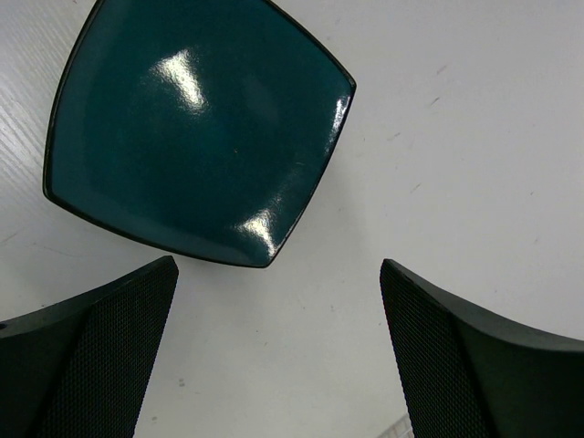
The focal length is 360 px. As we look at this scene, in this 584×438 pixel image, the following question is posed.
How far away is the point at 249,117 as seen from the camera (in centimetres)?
26.2

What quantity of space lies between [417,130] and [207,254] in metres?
0.23

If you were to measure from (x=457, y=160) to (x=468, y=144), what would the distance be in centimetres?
2.1

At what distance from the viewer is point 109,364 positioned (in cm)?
9.8

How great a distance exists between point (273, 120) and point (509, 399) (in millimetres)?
241

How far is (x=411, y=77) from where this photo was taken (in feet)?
1.08

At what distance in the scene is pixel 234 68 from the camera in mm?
246

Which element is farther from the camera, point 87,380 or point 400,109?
point 400,109

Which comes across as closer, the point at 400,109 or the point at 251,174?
the point at 251,174

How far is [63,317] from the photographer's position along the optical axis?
0.08m

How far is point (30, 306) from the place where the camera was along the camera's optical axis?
0.819 ft

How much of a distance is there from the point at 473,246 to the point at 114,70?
0.42 metres

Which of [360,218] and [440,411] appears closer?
[440,411]

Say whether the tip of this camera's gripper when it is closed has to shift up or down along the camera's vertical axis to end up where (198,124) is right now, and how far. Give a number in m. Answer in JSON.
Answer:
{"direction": "up", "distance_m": 0.085}

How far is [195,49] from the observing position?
0.760ft

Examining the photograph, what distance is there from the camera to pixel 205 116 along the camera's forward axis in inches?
9.78

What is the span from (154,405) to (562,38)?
22.49 inches

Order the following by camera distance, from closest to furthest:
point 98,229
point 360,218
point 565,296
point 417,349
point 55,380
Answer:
point 55,380 → point 417,349 → point 98,229 → point 360,218 → point 565,296

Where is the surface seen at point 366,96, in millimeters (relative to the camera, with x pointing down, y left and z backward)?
(-110, -67, -314)

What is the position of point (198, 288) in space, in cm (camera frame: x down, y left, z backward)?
(5.7, 7.7, -29.9)

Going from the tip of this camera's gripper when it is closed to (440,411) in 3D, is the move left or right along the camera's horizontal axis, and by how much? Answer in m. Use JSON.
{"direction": "right", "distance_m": 0.044}

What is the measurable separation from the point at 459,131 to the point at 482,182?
0.08 m

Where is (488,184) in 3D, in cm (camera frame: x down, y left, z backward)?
(-4.3, -23.3, -41.6)

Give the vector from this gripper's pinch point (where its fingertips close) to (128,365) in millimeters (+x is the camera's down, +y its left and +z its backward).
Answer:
(27, 44, 41)

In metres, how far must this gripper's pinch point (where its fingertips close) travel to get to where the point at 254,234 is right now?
0.14

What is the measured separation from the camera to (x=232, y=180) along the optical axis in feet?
0.89

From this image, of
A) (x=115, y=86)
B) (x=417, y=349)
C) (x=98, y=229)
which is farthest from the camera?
(x=98, y=229)
